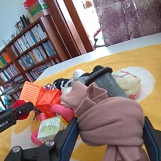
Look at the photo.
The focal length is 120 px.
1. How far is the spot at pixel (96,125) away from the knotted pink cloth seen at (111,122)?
0.5 inches
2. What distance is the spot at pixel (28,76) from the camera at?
73.8 inches
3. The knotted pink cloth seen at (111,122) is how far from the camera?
3.5 inches
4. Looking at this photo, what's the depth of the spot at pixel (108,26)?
23.0 inches
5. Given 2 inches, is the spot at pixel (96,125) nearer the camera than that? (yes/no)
No
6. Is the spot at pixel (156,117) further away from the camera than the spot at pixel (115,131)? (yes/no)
Yes
